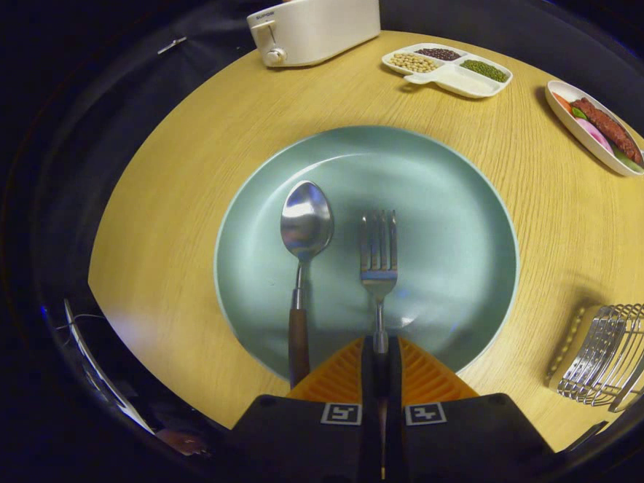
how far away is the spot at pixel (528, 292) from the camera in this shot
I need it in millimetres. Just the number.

125

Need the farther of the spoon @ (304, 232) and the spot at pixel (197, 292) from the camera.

spot at pixel (197, 292)

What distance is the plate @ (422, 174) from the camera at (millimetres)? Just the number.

161

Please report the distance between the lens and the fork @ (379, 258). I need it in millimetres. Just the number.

152

